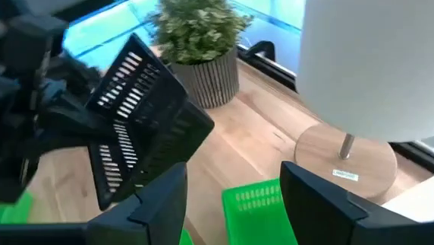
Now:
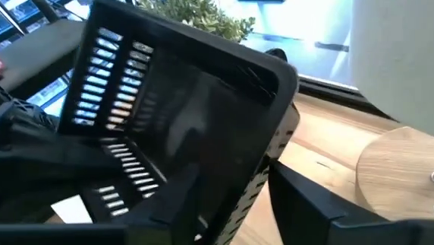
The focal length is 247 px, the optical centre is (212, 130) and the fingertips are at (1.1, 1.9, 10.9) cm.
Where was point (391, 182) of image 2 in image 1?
[313, 152]
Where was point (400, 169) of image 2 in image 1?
[322, 145]
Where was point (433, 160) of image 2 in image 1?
[340, 143]
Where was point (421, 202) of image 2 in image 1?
[327, 166]
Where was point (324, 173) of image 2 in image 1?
[276, 142]
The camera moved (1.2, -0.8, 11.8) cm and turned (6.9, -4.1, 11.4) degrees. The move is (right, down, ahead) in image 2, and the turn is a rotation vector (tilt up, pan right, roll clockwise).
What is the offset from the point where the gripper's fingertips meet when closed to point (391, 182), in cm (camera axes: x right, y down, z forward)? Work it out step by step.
Match in image 1: (313, 152)
Lens distortion: small
With the camera's turn undone = (313, 152) rotated by (-6.9, 4.1, -11.4) degrees = (341, 160)
Parallax in x = 341 − 391 = -50 px
Pixels from centre = 341 − 212 = 129 px
Depth = (focal length × move right − pixels from centre × move ahead) ÷ parallax = (247 × 1.2 − 129 × 11.8) ÷ (-50) = (296.4 − 1522.2) ÷ (-50) = -1225.8 ÷ (-50) = 24.5 cm
Right of the camera ≈ 18.0 cm
Down from the camera ≈ 5.3 cm
Offset = (right, down, depth) − fingertips = (18.0, 5.3, 24.5) − (1.1, 1.9, 10.9) = (16.9, 3.4, 13.6) cm
Would the fingertips close on that exact spot? no
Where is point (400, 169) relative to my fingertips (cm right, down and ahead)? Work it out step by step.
Match in image 1: (322, 145)
Lens distortion: small
With the camera's turn undone = (322, 145) rotated by (-6.9, 4.1, -11.4) degrees = (349, 151)
Parallax in x = 349 − 400 = -51 px
Pixels from centre = 349 − 212 = 137 px
Depth = (focal length × move right − pixels from centre × move ahead) ÷ parallax = (247 × 1.2 − 137 × 11.8) ÷ (-51) = (296.4 − 1616.6) ÷ (-51) = -1320.2 ÷ (-51) = 25.9 cm
Right of the camera ≈ 20.0 cm
Down from the camera ≈ 4.1 cm
Offset = (right, down, depth) − fingertips = (20.0, 4.1, 25.9) − (1.1, 1.9, 10.9) = (18.9, 2.2, 15.0) cm
Would the fingertips close on that exact spot? no
